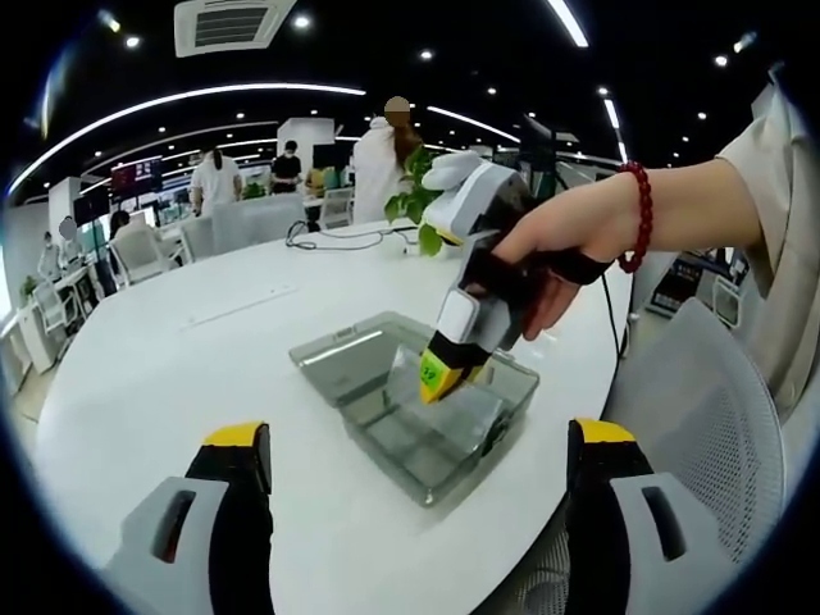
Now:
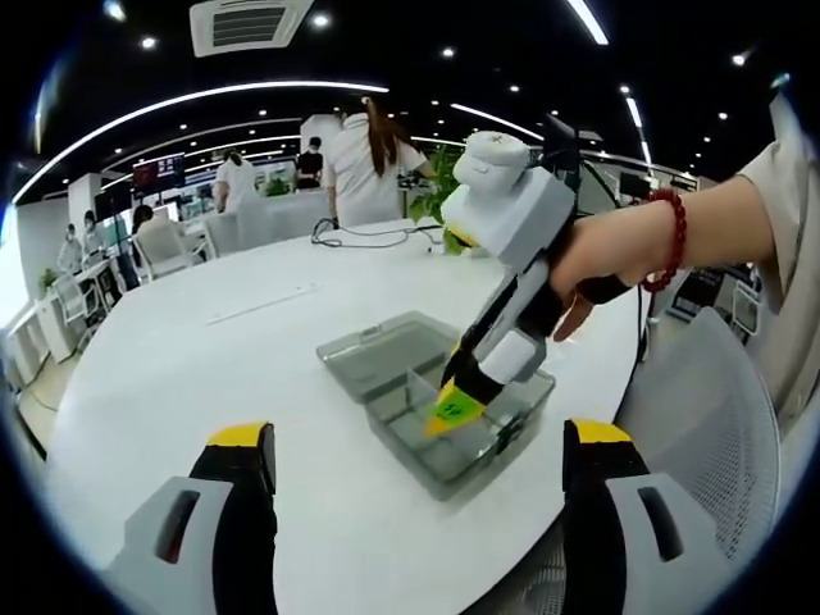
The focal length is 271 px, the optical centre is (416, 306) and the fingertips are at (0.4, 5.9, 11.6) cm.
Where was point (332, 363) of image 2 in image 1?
[306, 366]
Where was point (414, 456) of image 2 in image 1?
[394, 462]
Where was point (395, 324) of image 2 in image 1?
[370, 325]
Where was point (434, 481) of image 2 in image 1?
[418, 486]
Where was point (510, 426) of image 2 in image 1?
[494, 426]
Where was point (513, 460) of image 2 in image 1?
[498, 463]
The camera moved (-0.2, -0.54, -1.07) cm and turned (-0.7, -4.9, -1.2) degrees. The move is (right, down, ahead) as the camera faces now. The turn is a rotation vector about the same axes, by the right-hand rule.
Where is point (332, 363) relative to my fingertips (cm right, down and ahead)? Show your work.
Match in image 1: (306, 366)
Lens distortion: small
Corrected for the turn = (306, 366) rotated by (0.7, 4.9, 1.2) degrees = (331, 359)
Parallax in y = 359 − 363 = -4 px, too small to triangulate
Depth ≈ 30.3 cm
Right of the camera ≈ -9.9 cm
Down from the camera ≈ 6.7 cm
From the fingertips = (right, down, depth) − fingertips = (-9.9, 6.7, 30.3) − (0.4, 5.9, 11.6) = (-10.3, 0.8, 18.7) cm
Between the fingers? no
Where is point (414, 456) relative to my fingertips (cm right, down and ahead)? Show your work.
Match in image 1: (394, 462)
Lens distortion: too large to triangulate
Depth ≈ 17.8 cm
Right of the camera ≈ -0.2 cm
Down from the camera ≈ 11.1 cm
From the fingertips = (right, down, depth) − fingertips = (-0.2, 11.1, 17.8) − (0.4, 5.9, 11.6) = (-0.6, 5.2, 6.2) cm
Between the fingers? no
